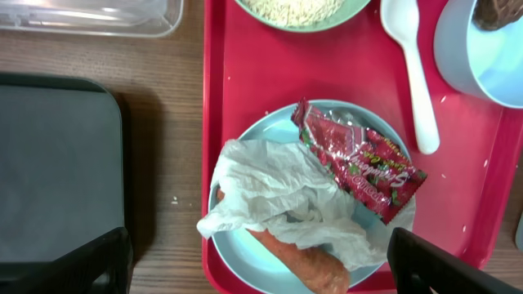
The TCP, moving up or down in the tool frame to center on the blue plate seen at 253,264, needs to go 134 mm down.
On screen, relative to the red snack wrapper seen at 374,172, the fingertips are lower.
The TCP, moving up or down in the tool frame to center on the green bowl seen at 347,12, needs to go 76 mm up.
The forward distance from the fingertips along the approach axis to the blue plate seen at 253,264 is 103 mm.
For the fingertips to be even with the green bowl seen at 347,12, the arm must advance 131 mm.
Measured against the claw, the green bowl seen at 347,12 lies right.
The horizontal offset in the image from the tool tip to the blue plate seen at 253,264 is 7 mm left.
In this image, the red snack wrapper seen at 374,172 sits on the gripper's right.
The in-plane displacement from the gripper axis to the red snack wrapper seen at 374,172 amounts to 98 mm right and 48 mm down.
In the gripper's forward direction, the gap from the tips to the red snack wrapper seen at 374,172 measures 126 mm.
